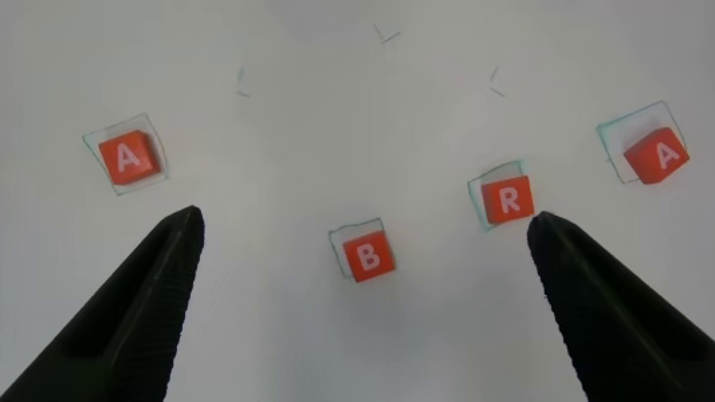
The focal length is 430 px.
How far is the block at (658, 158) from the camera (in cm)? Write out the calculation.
Actual span: about 3.3 cm
Endpoints: (644, 137), (670, 174)
Apparent span = sqrt((670 - 644)^2 + (174 - 137)^2) = 45 px
Distance = focal length * actual span / apparent span = 430 * 3.3 / 45 = 31.5 cm
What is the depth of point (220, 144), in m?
0.31
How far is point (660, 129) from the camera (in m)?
0.32
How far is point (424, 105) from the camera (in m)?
0.32
